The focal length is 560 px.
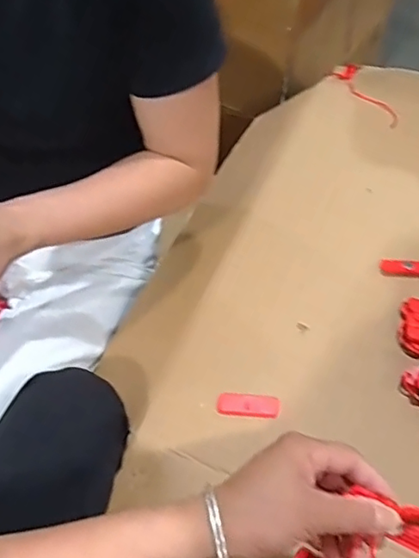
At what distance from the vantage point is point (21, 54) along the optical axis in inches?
18.83

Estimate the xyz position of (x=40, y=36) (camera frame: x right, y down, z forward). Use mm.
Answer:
(-141, -201, 463)

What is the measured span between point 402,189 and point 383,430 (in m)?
0.33

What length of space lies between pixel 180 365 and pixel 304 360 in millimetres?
132

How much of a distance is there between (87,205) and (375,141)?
1.455 ft

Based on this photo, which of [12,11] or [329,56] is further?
[329,56]

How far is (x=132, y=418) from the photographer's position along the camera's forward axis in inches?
22.38

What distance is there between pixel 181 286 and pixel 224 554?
1.287ft

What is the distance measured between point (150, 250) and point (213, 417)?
310mm

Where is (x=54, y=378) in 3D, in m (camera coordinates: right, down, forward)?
(-0.148, 0.095, 0.537)

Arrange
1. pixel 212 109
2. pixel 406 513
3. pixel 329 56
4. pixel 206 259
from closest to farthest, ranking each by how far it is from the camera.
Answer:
pixel 406 513, pixel 212 109, pixel 206 259, pixel 329 56

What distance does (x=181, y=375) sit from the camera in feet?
1.96

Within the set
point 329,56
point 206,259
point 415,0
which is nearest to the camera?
point 206,259

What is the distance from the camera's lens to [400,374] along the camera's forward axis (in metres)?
0.58

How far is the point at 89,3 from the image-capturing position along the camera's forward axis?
1.462ft

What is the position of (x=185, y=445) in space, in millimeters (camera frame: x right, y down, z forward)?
(-23, 162, 550)

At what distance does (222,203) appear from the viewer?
78.0 centimetres

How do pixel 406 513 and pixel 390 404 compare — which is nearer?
pixel 406 513

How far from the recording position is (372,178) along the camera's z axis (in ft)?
2.44

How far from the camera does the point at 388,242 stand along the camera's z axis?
0.68 m

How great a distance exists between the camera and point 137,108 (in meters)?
0.55

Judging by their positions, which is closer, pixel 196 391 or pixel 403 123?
pixel 196 391

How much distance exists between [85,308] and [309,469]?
0.40 metres
